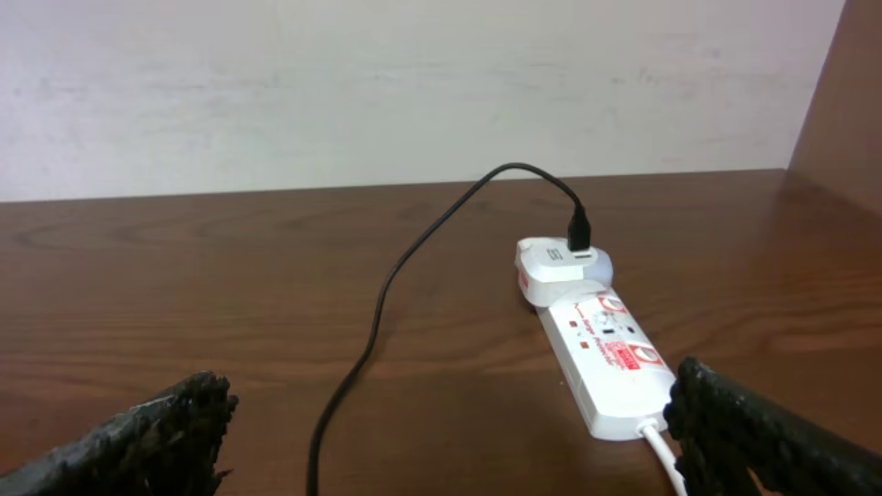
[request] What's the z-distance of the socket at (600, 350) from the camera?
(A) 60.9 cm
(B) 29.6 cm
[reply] (B)
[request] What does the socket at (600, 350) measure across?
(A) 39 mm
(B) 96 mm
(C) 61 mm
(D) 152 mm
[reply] (C)
